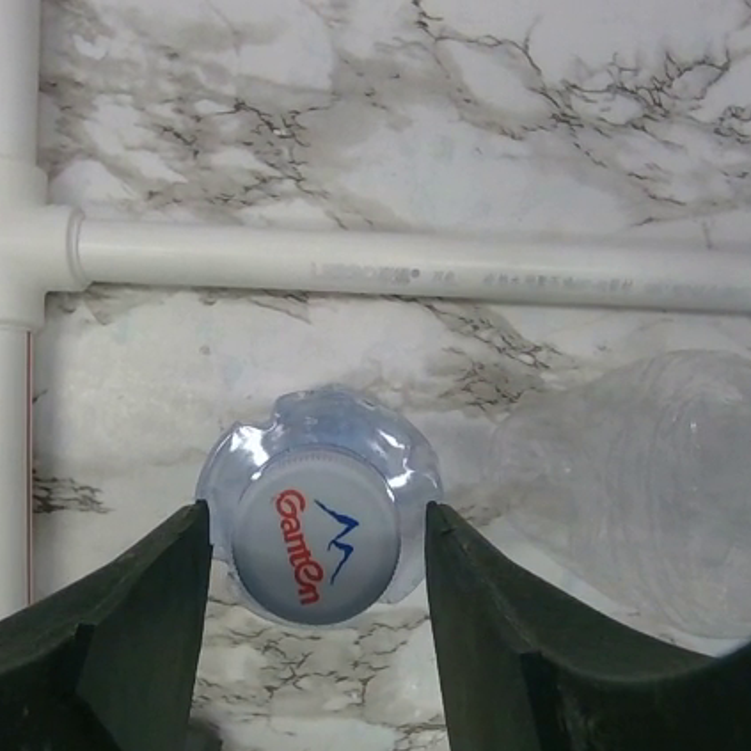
With the gripper opened to 0.6 in, will the white bottle cap at 315,540 fit between the fingers? (Y/N)
N

